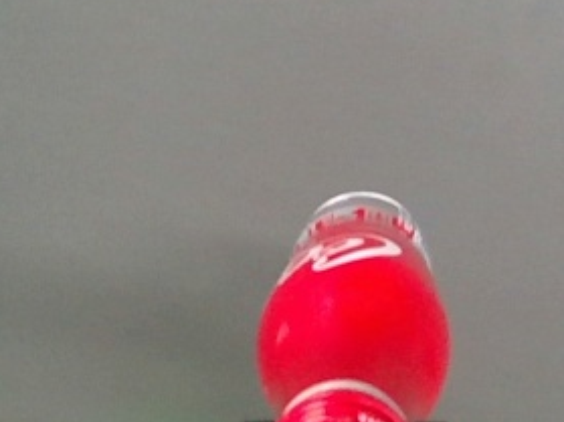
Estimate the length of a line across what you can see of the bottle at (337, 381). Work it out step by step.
Physical size: about 4.5 cm
Edges: (261, 381), (443, 381)
Size in the image = 443 - 261 = 182 px
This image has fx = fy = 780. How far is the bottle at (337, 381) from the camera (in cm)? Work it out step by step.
Depth = focal length * physical size / size in the image = 780 * 4.5 / 182 = 19.3 cm
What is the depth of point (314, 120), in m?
0.553
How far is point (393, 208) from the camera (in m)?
0.277
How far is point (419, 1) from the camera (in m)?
0.536
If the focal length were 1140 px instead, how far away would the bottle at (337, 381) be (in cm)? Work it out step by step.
Depth = focal length * physical size / size in the image = 1140 * 4.5 / 182 = 28.2 cm
